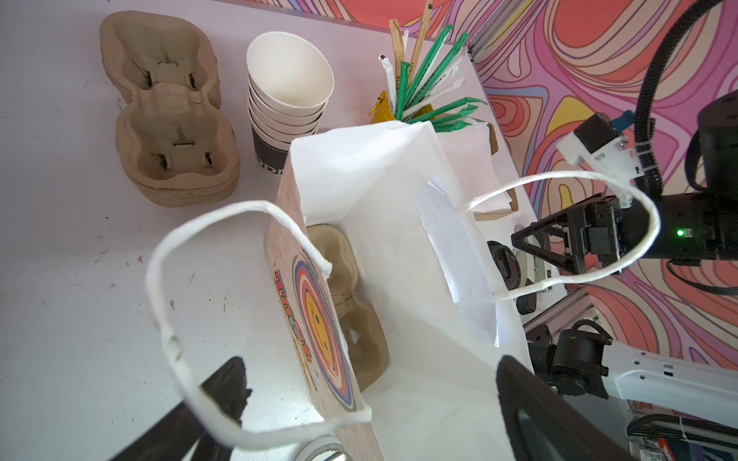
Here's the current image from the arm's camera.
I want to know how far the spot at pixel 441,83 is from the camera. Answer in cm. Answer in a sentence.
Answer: Seen from the camera, the spot at pixel 441,83 lies at a depth of 42.9 cm.
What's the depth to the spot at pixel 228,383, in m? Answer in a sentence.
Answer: From the lens, the spot at pixel 228,383 is about 0.084 m away.
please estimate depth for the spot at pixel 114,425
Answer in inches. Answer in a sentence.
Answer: Seen from the camera, the spot at pixel 114,425 lies at a depth of 10.5 in.
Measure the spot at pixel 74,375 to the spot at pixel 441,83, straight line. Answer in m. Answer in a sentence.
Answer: The distance of the spot at pixel 74,375 from the spot at pixel 441,83 is about 0.582 m.
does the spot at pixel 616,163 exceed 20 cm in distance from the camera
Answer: Yes
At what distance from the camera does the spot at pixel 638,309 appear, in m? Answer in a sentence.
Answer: Along the camera's viewing axis, the spot at pixel 638,309 is 0.596 m out.
